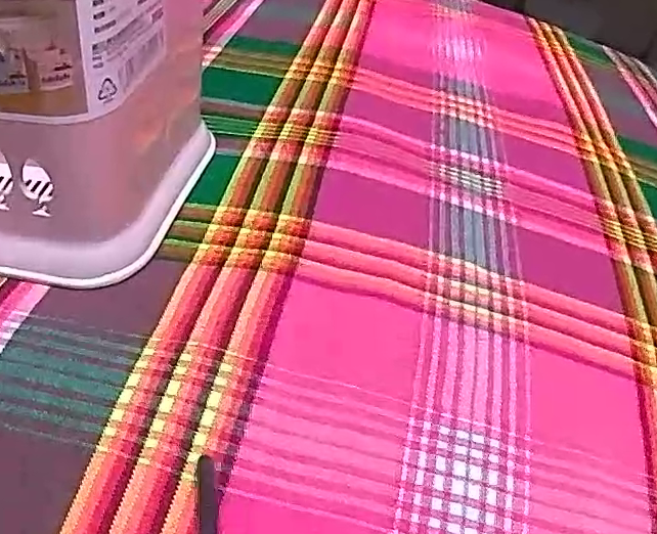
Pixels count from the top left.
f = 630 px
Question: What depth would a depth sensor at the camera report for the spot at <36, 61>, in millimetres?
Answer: Depth: 130 mm.

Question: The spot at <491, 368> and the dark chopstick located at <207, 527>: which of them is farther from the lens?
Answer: The more distant is the spot at <491, 368>.

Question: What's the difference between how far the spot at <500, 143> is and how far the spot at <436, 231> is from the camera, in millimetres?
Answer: My estimate is 61 mm.

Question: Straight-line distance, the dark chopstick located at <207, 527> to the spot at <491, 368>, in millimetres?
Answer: Around 90 mm.

